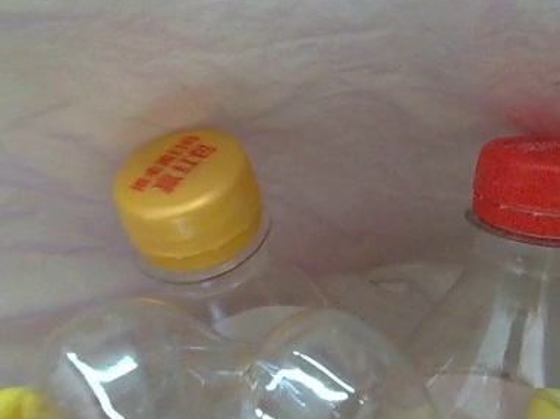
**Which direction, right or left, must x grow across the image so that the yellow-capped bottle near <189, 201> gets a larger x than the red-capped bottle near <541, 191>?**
left

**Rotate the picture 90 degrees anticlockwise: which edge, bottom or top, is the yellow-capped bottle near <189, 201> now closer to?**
bottom

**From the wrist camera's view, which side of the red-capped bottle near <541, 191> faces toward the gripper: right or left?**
left

